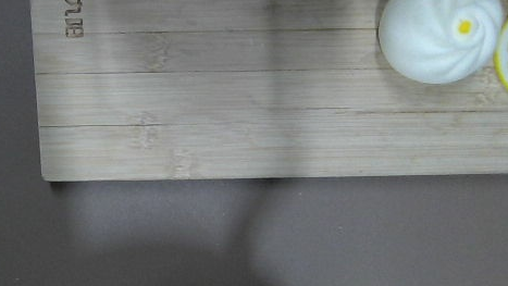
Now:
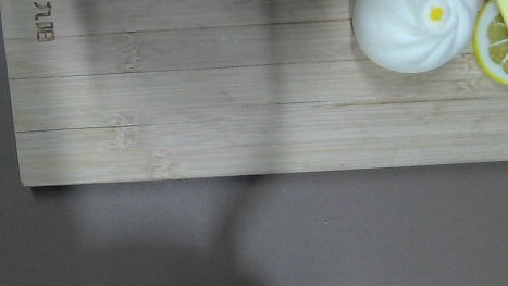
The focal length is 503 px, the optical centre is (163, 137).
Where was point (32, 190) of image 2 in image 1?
[51, 186]
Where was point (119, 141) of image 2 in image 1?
[141, 140]
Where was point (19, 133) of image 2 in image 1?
[42, 127]
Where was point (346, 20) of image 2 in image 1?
[372, 29]
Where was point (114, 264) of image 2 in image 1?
[130, 262]
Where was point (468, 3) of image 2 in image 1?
[494, 18]
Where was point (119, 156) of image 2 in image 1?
[141, 154]
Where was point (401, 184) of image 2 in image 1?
[417, 192]
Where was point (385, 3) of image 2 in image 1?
[414, 15]
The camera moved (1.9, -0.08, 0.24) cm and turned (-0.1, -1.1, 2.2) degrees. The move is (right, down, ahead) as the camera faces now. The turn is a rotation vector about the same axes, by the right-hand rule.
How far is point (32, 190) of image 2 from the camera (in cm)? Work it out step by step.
Same point in image 1: (51, 186)
Lens distortion: small
Corrected for the turn = (51, 186) rotated by (0.1, 1.1, -2.2) degrees = (63, 189)
Shift in x = 63 - 32 = 31 px
Pixels from centre = 63 - 163 = -100 px
Depth = (focal length · move right - pixels from centre · move ahead) / shift = (503 · 1.9 - (-100) · 0.24) / 31 = (955.7 - (-24)) / 31 = 979.7 / 31 = 31.6 cm
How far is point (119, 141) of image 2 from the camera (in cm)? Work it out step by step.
Same point in image 1: (141, 140)
Lens distortion: small
Corrected for the turn = (141, 140) rotated by (0.1, 1.1, -2.2) degrees = (151, 140)
Shift in x = 151 - 119 = 32 px
Pixels from centre = 151 - 163 = -12 px
Depth = (focal length · move right - pixels from centre · move ahead) / shift = (503 · 1.9 - (-12) · 0.24) / 32 = (955.7 - (-2.88)) / 32 = 958.58 / 32 = 30.0 cm
